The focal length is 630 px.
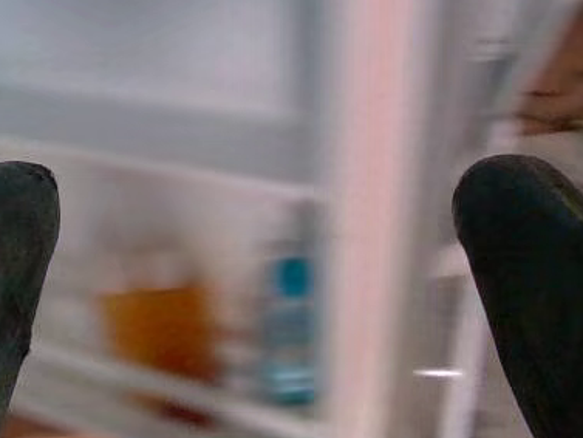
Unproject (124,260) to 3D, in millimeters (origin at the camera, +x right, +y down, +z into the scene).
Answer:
(-142, 35, 515)

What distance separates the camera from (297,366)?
48.9 centimetres

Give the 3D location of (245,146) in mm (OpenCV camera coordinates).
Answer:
(-28, -43, 360)

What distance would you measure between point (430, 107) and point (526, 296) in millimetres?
265

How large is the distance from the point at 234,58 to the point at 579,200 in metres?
0.316

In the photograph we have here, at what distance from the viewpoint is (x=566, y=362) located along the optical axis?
3.09 inches

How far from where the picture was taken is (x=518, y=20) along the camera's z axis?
1.677ft

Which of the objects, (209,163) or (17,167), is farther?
(209,163)

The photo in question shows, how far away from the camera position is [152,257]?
0.509m

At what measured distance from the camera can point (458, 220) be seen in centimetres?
10.5

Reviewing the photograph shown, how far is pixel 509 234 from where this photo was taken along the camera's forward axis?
91 millimetres

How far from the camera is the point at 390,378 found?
50.5cm

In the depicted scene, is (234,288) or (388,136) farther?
(234,288)

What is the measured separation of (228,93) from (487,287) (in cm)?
31.7

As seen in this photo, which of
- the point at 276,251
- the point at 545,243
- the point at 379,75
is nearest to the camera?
the point at 545,243

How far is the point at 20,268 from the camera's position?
0.264 ft

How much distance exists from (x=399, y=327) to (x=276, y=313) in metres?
0.094

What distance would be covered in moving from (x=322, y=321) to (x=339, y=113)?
18.0 centimetres

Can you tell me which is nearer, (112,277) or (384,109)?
(384,109)

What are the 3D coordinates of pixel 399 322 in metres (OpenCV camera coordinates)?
(0.074, 0.072, 0.462)

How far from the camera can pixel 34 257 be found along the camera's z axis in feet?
0.285

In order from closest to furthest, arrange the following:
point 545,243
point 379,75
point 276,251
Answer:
point 545,243 < point 379,75 < point 276,251

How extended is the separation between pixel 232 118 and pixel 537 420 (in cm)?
31.4
